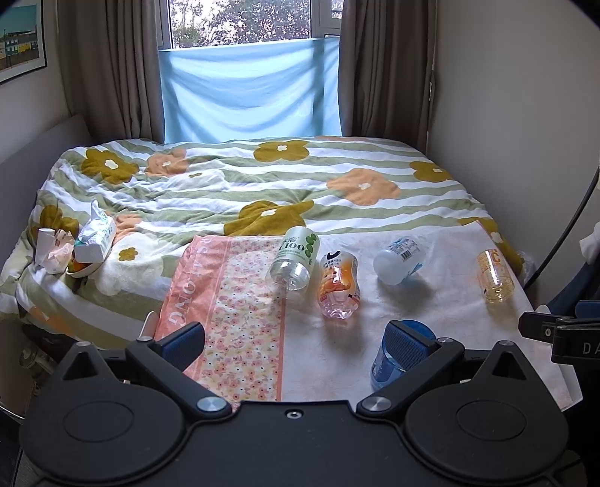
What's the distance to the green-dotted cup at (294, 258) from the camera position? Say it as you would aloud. Four hundred three millimetres
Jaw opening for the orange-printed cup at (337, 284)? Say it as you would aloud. Fifty-four millimetres
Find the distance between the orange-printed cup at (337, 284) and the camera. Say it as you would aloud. Three hundred sixty-seven millimetres
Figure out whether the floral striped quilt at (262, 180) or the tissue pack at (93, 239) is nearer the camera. The tissue pack
